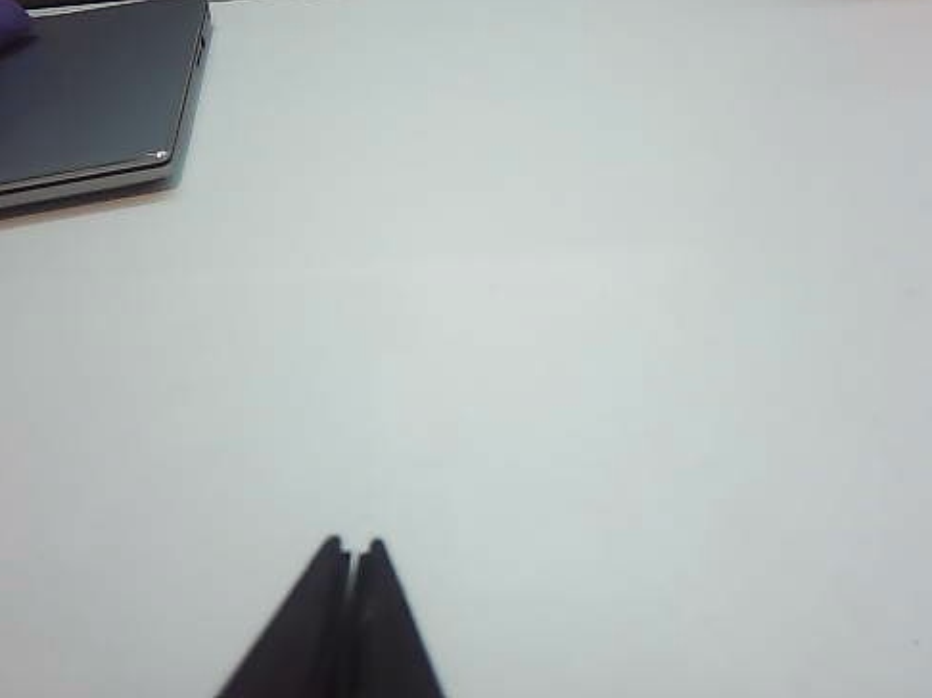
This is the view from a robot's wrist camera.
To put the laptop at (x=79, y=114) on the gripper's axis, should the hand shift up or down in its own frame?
Shift down.
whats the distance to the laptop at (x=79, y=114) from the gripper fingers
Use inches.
My estimate: 16.7 inches.
